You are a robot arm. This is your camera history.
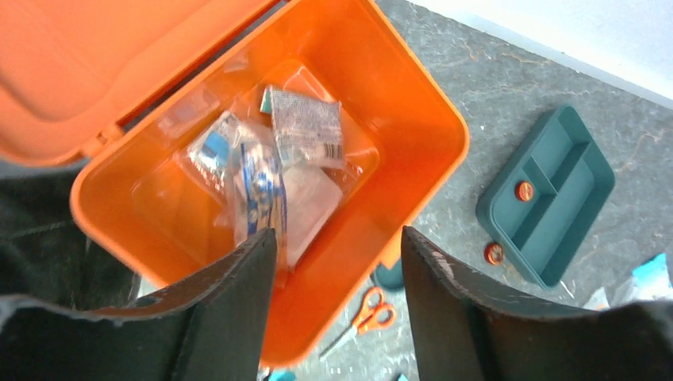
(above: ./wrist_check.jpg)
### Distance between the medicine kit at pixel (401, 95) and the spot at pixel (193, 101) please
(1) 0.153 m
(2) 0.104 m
(1) 0.153 m

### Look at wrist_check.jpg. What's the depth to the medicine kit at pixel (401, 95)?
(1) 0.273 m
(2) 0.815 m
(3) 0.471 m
(1) 0.273 m

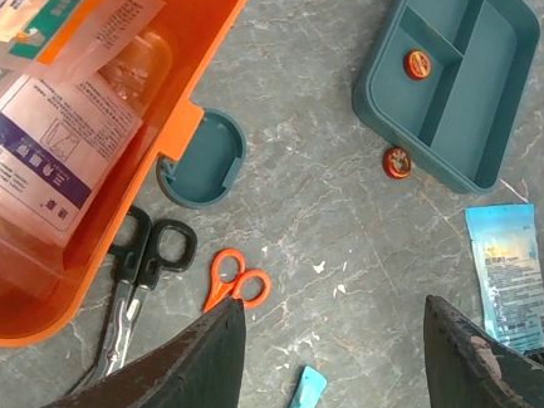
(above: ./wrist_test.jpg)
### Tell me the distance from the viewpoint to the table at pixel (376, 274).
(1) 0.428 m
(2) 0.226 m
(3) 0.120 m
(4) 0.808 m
(1) 0.428 m

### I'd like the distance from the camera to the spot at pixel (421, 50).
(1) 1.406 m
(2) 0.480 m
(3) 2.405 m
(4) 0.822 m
(2) 0.480 m

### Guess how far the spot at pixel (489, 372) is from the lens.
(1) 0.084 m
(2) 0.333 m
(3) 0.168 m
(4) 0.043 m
(1) 0.084 m

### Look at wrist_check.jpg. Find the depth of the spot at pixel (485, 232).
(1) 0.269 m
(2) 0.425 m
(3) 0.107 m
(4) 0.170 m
(2) 0.425 m

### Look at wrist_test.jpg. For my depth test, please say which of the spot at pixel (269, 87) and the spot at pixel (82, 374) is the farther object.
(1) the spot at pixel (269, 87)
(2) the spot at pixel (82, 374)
(1) the spot at pixel (269, 87)

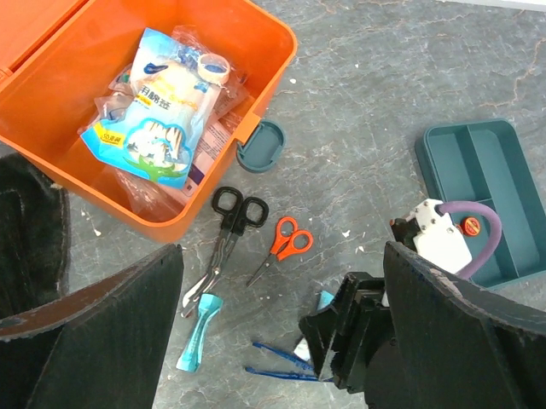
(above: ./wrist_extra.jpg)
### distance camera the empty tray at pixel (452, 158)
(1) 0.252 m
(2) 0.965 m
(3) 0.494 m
(3) 0.494 m

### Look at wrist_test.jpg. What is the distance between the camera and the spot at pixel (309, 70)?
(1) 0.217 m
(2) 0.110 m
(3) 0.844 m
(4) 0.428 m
(4) 0.428 m

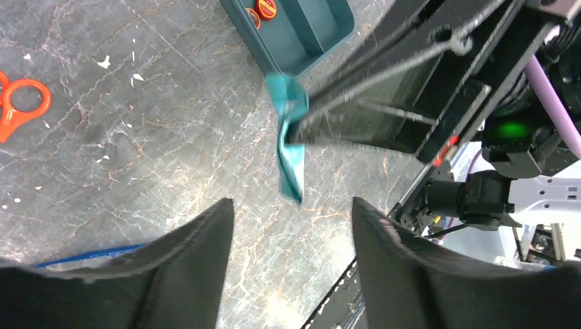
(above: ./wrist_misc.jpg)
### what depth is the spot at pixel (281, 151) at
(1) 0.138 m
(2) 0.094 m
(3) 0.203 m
(1) 0.138 m

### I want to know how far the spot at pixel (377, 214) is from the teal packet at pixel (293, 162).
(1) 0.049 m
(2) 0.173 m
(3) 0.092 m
(1) 0.049 m

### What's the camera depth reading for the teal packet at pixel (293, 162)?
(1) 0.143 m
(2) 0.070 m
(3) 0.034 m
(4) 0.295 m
(1) 0.143 m

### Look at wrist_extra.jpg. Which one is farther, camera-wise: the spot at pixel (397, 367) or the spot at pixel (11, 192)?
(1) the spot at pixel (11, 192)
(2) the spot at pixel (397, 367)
(1) the spot at pixel (11, 192)

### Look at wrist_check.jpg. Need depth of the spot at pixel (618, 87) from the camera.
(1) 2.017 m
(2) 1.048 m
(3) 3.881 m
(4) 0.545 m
(4) 0.545 m

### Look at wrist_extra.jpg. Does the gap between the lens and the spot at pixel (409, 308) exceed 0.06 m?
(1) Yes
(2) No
(1) Yes

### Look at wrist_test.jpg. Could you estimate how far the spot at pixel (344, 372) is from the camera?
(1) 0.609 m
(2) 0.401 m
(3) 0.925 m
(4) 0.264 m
(2) 0.401 m

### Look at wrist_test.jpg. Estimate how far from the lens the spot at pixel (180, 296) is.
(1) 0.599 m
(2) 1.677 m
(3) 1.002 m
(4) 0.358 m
(4) 0.358 m

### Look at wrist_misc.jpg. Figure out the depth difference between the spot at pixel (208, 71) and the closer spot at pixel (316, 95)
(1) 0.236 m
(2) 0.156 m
(2) 0.156 m

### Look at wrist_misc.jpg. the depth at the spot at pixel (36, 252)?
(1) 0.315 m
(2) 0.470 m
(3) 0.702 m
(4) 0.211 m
(4) 0.211 m

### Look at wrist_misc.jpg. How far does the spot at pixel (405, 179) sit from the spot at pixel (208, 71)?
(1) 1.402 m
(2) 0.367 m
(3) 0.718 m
(2) 0.367 m

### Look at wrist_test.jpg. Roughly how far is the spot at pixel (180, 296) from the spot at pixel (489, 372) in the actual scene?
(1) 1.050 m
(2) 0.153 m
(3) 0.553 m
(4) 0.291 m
(4) 0.291 m

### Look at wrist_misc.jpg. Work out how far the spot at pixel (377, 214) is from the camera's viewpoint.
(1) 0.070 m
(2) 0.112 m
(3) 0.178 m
(2) 0.112 m

